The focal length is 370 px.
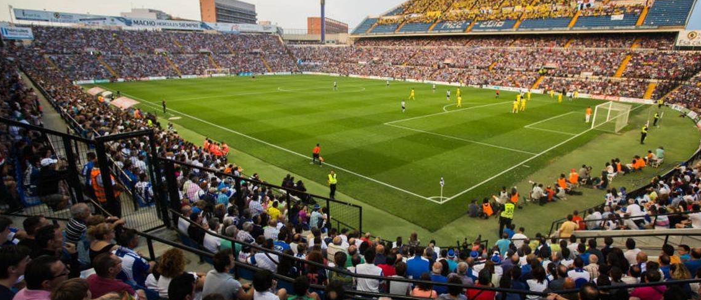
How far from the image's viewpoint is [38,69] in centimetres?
4981

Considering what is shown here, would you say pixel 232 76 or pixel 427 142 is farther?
pixel 232 76

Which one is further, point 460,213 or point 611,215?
point 460,213

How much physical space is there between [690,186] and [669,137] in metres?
16.1

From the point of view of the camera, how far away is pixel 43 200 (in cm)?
752

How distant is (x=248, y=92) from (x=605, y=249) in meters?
43.5

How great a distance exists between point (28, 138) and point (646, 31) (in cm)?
6677

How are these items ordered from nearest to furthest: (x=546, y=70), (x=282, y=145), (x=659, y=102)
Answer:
(x=282, y=145) → (x=659, y=102) → (x=546, y=70)

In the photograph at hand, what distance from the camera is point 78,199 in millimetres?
6247

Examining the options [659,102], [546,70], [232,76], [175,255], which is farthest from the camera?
[232,76]

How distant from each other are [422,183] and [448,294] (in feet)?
38.7

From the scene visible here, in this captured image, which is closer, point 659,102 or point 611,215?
point 611,215

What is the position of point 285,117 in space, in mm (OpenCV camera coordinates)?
(-5283, -2669, 30863)

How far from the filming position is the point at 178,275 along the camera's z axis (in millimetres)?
3904

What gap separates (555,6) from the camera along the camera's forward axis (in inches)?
2534

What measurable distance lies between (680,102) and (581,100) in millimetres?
8691

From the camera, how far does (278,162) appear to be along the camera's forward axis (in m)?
20.0

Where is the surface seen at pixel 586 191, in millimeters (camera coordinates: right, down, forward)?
(10321, 1828, 16016)

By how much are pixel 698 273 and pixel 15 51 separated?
74077mm

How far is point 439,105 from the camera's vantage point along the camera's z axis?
36.9m

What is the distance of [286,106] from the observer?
36.1 meters

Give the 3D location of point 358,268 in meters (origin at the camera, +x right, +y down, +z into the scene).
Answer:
(0.14, 2.00, 6.32)

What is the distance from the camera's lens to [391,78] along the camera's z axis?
217ft
